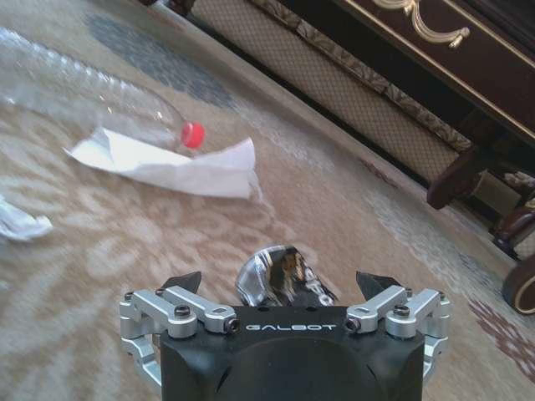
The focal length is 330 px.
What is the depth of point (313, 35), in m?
1.652
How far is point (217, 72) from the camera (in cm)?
105.6
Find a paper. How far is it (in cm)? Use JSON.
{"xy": [223, 173], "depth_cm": 35.1}
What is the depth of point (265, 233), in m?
0.389
